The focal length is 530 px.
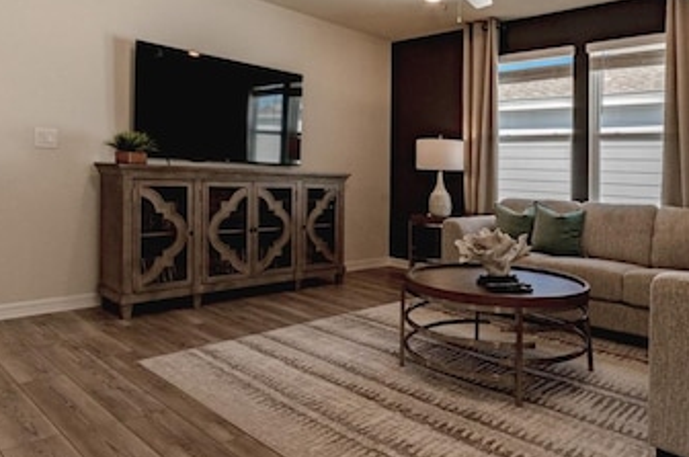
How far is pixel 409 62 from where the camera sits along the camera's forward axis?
5.60m

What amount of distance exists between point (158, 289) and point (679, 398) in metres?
3.17

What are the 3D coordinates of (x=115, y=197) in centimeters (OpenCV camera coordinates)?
(-145, -21, 368)

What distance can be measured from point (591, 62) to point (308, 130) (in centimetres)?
259

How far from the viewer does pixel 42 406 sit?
2281 mm

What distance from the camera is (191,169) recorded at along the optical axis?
3.81m

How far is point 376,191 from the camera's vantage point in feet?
18.8

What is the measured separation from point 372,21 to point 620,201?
9.26ft

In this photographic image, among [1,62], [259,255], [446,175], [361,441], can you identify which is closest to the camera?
[361,441]

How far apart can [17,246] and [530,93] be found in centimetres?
406

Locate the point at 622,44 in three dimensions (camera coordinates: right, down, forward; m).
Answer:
(2.23, -1.48, 3.94)

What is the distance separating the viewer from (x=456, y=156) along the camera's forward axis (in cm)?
464

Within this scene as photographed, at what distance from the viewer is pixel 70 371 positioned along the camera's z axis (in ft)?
8.76

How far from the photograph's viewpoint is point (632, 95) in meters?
3.93

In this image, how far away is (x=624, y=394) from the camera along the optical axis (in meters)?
2.24

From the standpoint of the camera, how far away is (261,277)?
13.9 feet

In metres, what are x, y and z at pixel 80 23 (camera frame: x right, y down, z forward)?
(-1.72, -1.38, 3.79)

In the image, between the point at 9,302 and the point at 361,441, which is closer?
the point at 361,441

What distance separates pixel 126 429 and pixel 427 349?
1494 mm

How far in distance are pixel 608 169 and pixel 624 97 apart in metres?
0.59

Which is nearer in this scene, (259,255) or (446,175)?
(259,255)

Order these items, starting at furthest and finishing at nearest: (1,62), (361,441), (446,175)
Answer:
(446,175) → (1,62) → (361,441)

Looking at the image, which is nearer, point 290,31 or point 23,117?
point 23,117
